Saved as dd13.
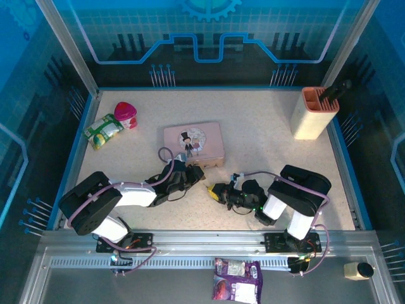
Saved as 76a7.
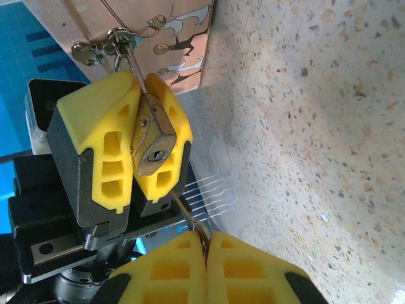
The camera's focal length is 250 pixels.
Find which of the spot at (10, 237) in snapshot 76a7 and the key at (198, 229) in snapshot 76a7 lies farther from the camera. the spot at (10, 237) in snapshot 76a7
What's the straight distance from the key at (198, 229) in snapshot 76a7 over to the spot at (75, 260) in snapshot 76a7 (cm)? 8.2 centimetres
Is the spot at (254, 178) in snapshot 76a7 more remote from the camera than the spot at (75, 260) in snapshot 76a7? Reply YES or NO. YES
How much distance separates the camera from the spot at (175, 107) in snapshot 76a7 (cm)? 12.1 centimetres
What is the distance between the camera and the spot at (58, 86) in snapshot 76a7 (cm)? 17.6 centimetres
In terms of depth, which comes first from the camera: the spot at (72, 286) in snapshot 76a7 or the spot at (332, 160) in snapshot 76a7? the spot at (332, 160) in snapshot 76a7
